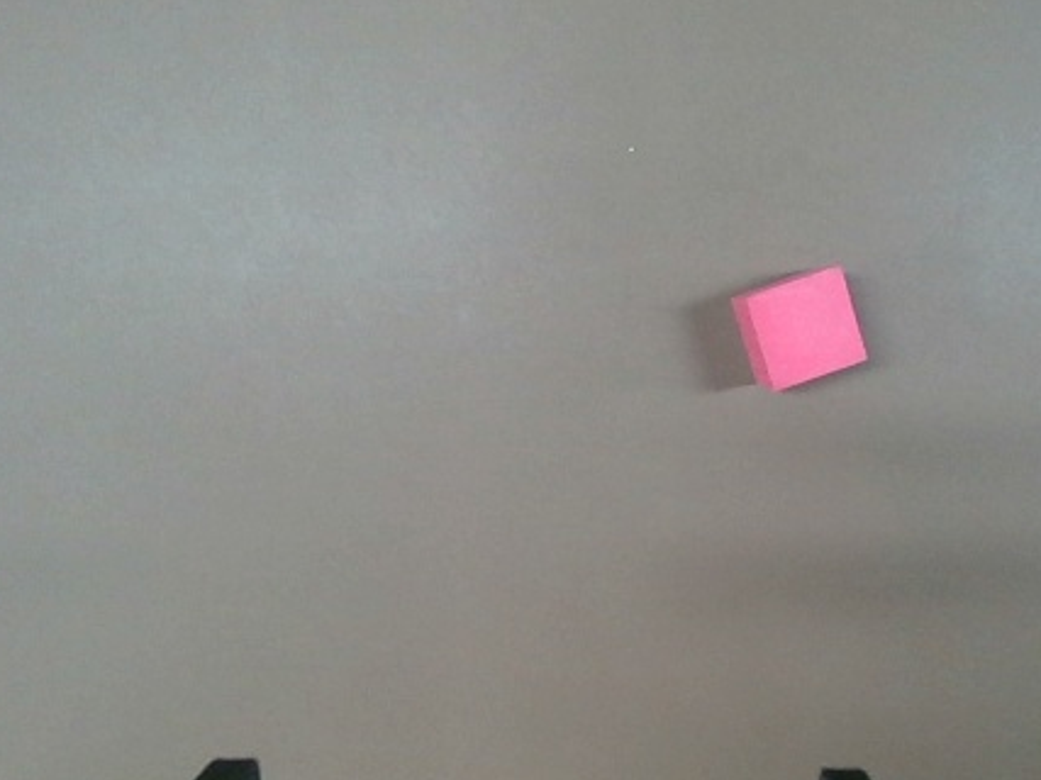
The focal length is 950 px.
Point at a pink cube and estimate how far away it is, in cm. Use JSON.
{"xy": [800, 332], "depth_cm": 56.3}
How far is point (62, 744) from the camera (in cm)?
66.8
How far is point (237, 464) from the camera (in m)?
0.635
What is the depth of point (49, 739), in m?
0.668
